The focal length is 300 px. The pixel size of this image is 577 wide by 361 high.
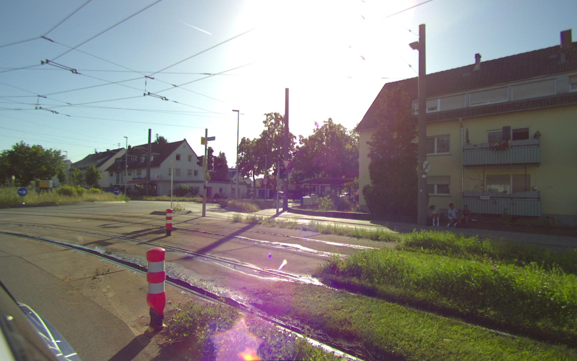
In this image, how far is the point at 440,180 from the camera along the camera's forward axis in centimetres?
2047

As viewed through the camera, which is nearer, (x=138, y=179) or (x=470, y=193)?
(x=470, y=193)

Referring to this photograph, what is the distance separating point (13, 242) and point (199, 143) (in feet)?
27.2

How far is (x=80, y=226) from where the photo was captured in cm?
1124

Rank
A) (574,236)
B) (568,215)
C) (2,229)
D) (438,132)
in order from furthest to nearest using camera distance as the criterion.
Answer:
(438,132) > (568,215) > (574,236) > (2,229)

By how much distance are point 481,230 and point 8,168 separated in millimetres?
105762

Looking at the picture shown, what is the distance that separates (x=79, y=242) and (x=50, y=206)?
16.4 meters

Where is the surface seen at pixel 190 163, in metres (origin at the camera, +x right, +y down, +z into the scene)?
(-18.30, -2.99, 58.51)

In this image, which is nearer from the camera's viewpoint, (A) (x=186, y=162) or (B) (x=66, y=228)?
(B) (x=66, y=228)

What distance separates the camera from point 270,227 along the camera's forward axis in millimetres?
11463

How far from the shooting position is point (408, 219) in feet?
52.3

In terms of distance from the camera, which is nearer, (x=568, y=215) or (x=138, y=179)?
(x=568, y=215)

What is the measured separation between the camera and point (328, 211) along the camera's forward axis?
76.5 ft

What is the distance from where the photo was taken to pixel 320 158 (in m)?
46.6

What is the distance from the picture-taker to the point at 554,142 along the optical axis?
1668 cm

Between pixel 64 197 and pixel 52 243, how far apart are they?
17568 mm

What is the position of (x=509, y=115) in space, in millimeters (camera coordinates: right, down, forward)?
(13580, -3751, 18022)

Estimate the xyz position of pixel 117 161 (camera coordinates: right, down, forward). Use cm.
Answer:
(-3888, -415, 6984)

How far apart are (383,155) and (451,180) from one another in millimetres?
5733

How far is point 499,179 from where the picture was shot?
18.3 metres

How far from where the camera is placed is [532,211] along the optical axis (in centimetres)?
1609

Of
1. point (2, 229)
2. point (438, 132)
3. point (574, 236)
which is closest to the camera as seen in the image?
point (2, 229)

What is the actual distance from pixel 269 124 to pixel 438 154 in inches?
1187
